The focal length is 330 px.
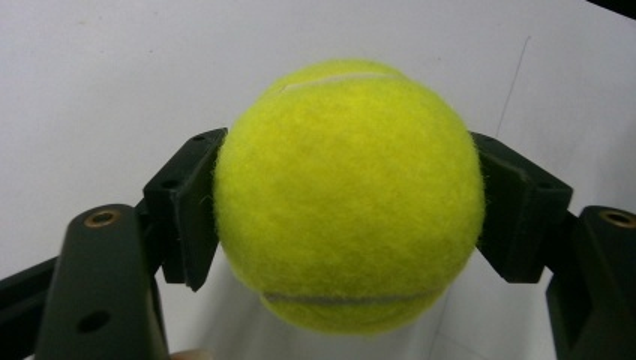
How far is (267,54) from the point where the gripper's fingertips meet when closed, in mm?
93

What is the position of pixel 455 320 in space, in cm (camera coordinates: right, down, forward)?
(5.4, 5.5, 12.7)

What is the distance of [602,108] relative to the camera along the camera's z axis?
0.611 ft

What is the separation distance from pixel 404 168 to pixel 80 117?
145 mm

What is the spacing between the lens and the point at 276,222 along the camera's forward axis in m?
0.072

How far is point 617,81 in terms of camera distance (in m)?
0.197

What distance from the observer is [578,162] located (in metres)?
0.168

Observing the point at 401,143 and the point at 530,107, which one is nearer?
the point at 401,143

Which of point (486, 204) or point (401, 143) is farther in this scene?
point (486, 204)

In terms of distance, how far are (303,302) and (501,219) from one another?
0.056 m

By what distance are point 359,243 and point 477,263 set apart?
9.4cm

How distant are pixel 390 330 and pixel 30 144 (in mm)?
164

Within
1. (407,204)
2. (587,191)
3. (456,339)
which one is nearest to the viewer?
(407,204)

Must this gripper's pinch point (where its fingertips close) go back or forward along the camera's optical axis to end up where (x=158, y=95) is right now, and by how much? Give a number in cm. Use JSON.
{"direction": "forward", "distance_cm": 4.4}

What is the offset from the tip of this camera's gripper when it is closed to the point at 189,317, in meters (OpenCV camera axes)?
(-0.050, 0.054, 0.008)

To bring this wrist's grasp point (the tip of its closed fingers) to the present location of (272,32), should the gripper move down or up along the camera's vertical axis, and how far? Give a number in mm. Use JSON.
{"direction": "up", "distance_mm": 76}

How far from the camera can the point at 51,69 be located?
0.150m

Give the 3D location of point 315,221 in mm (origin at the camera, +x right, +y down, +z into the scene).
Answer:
(0, 9, 70)

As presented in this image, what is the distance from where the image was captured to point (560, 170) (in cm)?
16.4

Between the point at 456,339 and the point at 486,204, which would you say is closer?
the point at 486,204

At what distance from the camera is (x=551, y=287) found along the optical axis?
0.248 ft

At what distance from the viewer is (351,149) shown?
0.223 feet

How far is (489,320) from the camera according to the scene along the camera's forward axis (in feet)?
0.424

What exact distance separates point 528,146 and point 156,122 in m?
0.183

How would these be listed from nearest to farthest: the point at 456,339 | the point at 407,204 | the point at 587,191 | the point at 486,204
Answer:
the point at 407,204 < the point at 486,204 < the point at 456,339 < the point at 587,191

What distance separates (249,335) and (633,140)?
223 mm

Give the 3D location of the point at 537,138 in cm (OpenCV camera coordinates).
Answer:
(11.6, -2.2, 17.1)
